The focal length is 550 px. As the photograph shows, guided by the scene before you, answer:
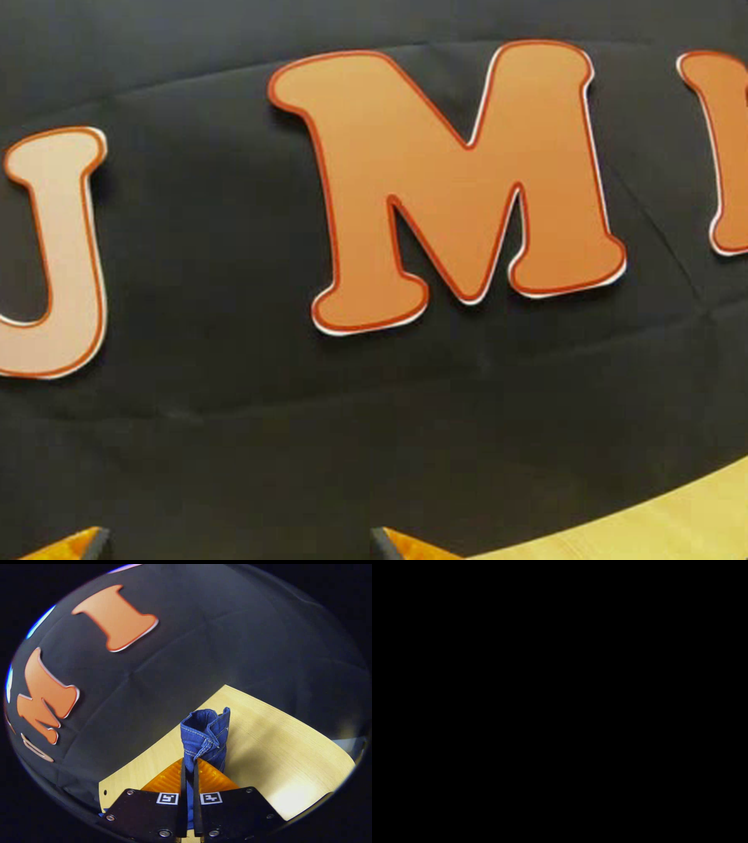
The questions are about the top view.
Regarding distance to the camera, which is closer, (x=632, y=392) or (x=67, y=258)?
(x=67, y=258)

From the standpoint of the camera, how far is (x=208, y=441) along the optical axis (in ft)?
1.757

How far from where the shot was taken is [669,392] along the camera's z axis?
633 mm

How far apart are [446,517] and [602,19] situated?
729 mm

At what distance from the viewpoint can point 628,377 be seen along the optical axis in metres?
0.627

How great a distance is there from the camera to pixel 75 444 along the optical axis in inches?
19.87

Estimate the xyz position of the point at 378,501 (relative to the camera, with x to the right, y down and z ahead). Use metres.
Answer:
(0.016, 0.297, 0.590)

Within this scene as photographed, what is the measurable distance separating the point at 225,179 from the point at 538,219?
0.334m

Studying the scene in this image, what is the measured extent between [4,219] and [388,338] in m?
0.437

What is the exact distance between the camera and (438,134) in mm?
538

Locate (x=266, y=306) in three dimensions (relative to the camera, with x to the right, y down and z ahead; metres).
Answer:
(-0.107, 0.030, 0.528)

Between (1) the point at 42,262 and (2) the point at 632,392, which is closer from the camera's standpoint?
(1) the point at 42,262

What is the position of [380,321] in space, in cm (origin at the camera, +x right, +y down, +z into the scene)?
(0.8, 4.8, 55.0)

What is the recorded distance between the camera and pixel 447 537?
620 mm

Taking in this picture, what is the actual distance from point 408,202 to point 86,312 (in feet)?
1.165

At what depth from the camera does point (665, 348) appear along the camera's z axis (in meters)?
0.619

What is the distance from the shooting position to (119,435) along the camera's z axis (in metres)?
0.514

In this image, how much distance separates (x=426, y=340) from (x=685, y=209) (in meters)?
0.384

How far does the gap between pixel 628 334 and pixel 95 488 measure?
0.676 meters

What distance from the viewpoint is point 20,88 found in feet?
1.491
